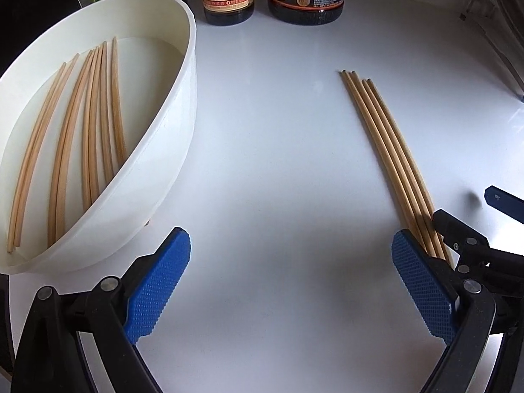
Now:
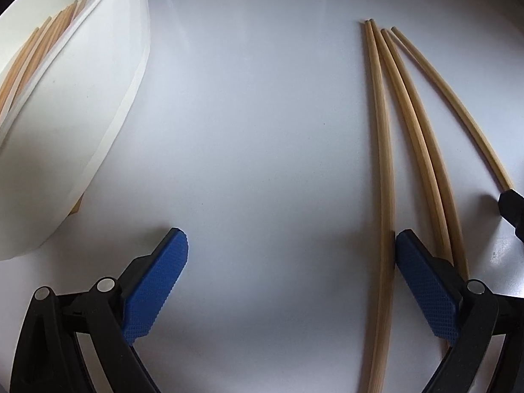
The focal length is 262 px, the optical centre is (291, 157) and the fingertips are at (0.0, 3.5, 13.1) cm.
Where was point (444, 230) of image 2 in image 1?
[426, 234]
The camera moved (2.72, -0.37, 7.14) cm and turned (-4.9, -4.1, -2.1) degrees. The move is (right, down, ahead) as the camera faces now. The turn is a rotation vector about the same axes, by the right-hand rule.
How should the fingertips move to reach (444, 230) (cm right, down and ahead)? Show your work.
Match in image 1: (426, 234)
Lens distortion: too large to triangulate
Estimated depth ~ 11.2 cm
Right of the camera ~ 7.7 cm
Down from the camera ~ 3.7 cm
Offset = (right, down, depth) - fingertips = (7.7, 3.7, 11.2) - (0.0, 3.5, 13.1) = (7.7, 0.2, -1.9) cm
Between the fingers? no
